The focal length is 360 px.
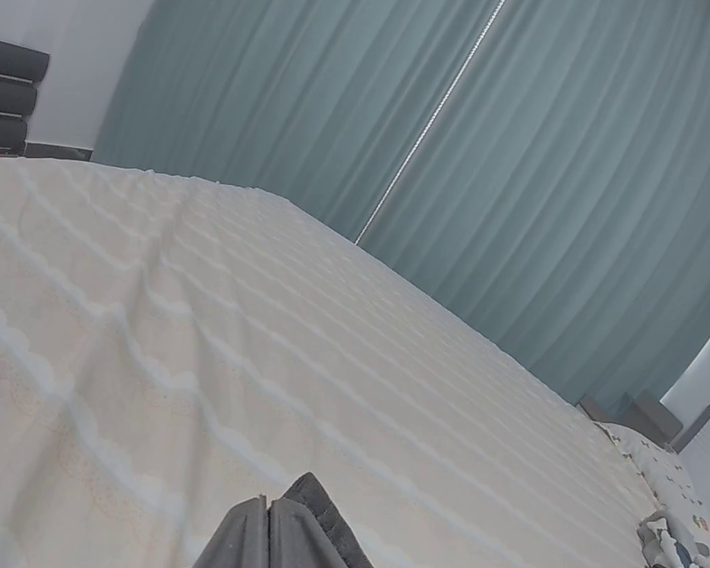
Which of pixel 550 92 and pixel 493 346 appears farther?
pixel 550 92

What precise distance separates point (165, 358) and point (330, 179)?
59.21 inches

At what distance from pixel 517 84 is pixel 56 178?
173.3 centimetres

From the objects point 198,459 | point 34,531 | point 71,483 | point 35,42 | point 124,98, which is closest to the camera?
point 34,531

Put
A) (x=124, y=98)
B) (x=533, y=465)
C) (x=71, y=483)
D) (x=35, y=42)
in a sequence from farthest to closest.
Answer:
(x=124, y=98)
(x=35, y=42)
(x=533, y=465)
(x=71, y=483)

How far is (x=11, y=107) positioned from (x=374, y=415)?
7.054 ft

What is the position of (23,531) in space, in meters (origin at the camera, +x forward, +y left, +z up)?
(0.082, 0.130, -0.101)

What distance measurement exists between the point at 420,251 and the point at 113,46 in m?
2.065

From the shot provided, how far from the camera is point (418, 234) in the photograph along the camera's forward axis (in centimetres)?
161.0

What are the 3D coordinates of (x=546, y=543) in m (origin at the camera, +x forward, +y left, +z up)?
(0.329, -0.234, -0.278)

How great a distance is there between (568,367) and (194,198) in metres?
1.721

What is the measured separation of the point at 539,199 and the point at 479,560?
157.4cm

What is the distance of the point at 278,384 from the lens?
0.967 feet

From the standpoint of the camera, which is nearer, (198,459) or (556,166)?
(198,459)

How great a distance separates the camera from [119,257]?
314 millimetres

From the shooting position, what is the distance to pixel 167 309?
0.928ft

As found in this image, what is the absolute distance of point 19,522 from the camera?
82 mm

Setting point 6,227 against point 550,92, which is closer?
point 6,227

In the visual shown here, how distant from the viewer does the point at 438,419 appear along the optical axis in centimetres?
42.8

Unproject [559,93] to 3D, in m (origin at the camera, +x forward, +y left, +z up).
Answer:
(1.438, -0.931, 0.835)

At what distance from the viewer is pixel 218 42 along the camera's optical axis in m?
1.604

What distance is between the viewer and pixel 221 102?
1658 millimetres

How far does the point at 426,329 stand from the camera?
0.791 metres
